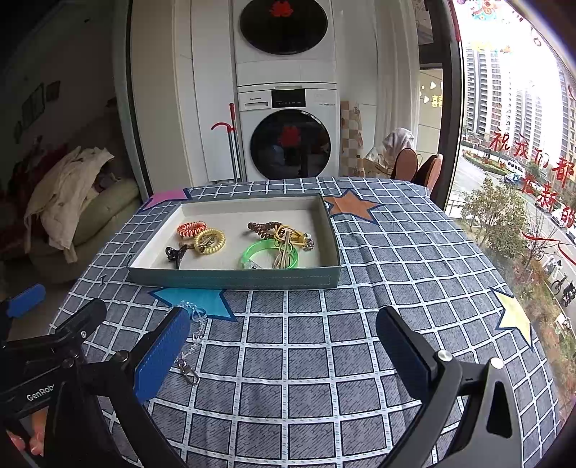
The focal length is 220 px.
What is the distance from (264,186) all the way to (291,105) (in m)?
0.88

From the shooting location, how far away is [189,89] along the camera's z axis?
3.163ft

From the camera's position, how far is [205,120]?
115.3 centimetres

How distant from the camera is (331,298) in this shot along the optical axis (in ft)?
0.83

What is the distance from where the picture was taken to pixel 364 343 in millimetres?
198

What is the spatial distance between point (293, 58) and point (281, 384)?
4.615ft

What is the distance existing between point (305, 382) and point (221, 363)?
8.2 cm

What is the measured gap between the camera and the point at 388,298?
0.24 m

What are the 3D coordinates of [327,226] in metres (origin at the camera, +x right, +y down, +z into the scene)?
(0.070, -0.029, 0.335)

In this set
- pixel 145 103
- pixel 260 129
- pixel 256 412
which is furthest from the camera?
pixel 260 129

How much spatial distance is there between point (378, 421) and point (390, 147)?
3.555 feet

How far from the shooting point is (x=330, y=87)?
3.407 feet

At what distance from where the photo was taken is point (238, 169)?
115.2cm

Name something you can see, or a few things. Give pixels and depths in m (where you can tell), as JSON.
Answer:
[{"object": "metal clasp", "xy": [193, 340]}, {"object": "grey-green tray", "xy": [234, 279], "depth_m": 0.258}, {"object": "green bangle", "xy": [261, 246]}, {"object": "table", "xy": [396, 251], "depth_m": 0.313}]

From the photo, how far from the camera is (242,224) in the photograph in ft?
1.29

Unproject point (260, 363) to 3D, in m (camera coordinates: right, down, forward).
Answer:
(-0.021, 0.113, 0.191)

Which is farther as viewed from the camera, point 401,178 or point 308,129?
point 308,129

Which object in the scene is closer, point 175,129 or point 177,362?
point 177,362
